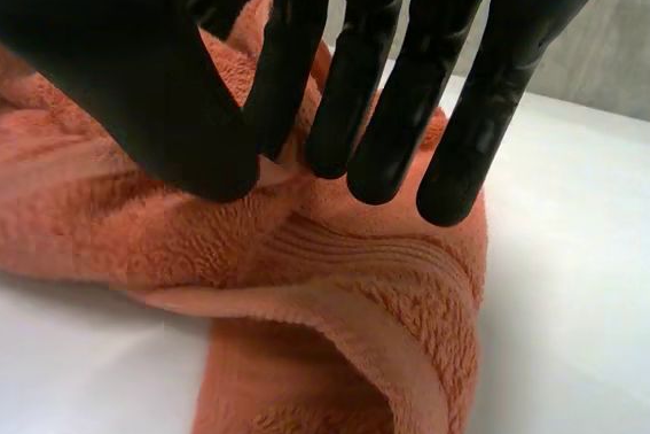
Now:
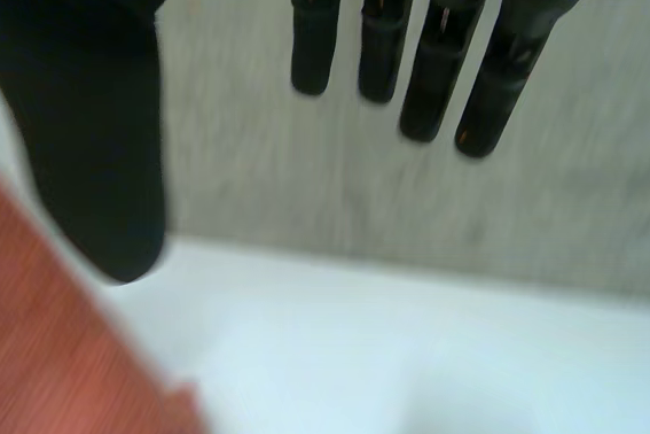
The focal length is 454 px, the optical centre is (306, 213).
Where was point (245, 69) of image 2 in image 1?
out of view
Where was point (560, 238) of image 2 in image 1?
out of view
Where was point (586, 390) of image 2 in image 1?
out of view
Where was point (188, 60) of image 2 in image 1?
out of view
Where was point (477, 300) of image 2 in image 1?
out of view
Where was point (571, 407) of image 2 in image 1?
out of view
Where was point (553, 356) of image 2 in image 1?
out of view
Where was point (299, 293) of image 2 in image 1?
[537, 114]
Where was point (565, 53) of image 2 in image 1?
out of view
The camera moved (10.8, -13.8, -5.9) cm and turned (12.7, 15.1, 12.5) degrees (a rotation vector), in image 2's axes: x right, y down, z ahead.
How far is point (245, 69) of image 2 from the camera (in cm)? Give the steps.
Match in image 1: out of view, so can't triangulate
Depth: about 72.9 cm
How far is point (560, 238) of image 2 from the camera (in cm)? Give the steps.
Match in image 1: out of view, so can't triangulate
Depth: about 60.5 cm
